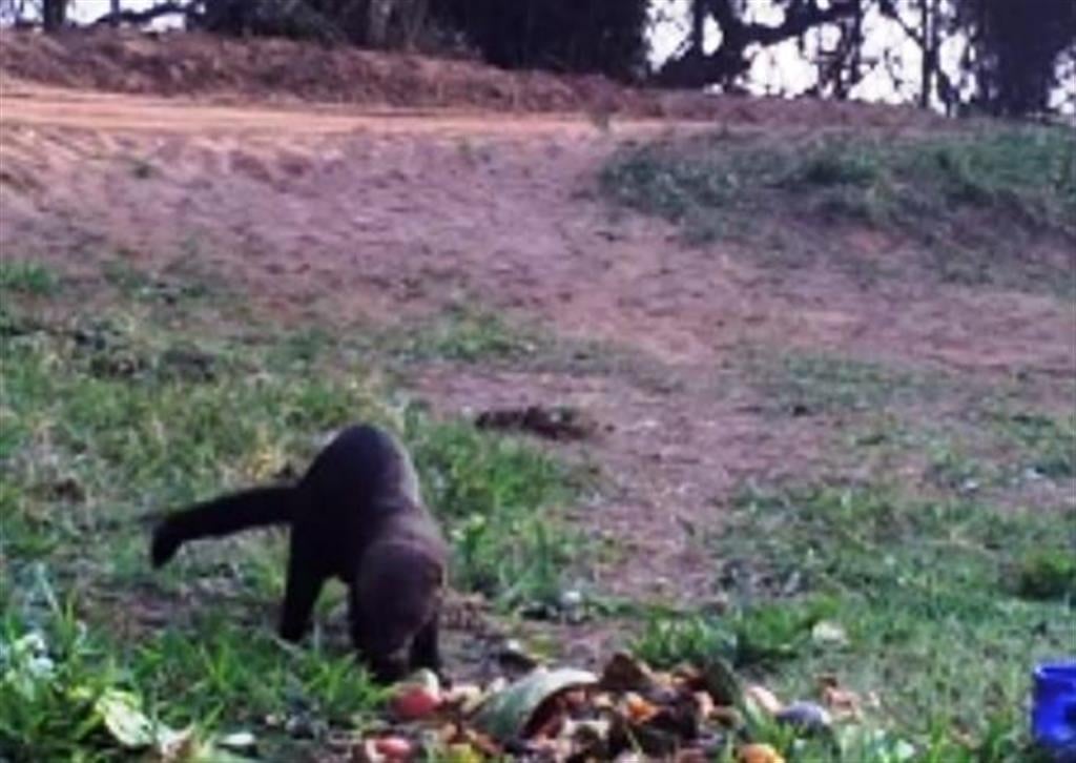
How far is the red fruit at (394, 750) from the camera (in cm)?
510.9
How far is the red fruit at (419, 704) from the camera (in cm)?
546.1
